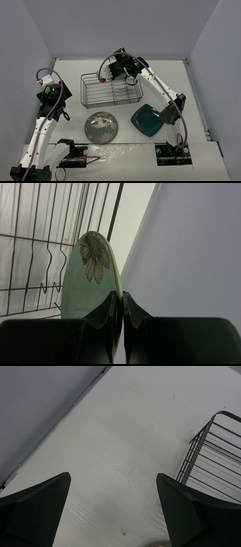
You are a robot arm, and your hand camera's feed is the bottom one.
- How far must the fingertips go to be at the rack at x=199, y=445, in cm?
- 20.3 cm
